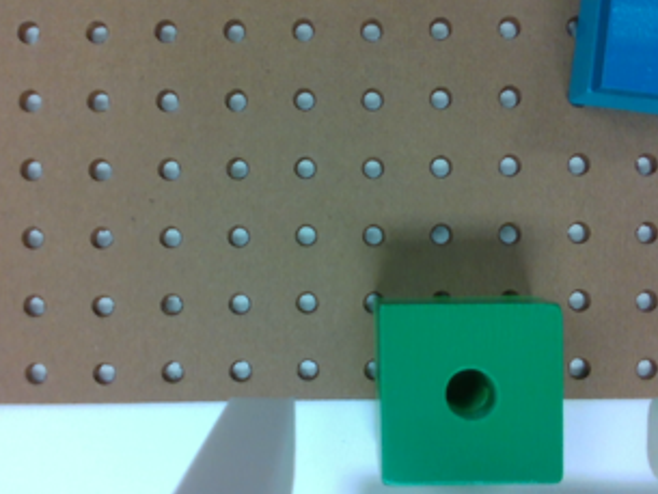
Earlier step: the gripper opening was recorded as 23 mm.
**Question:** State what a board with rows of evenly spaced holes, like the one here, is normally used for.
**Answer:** holding pegs or hooks

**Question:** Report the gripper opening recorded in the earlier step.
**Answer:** The gripper opening was recorded as 23 mm.

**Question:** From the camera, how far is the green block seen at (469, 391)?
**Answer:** 0.230 m.

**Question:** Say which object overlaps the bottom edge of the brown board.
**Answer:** the green block

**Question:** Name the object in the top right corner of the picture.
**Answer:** a blue plastic object

